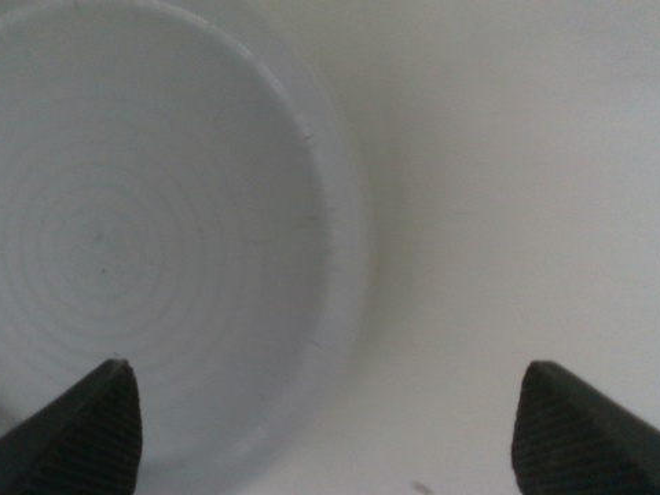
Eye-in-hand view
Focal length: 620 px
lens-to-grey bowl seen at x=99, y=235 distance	22 centimeters
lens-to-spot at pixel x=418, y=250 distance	21 centimeters
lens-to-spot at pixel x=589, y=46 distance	20 centimeters
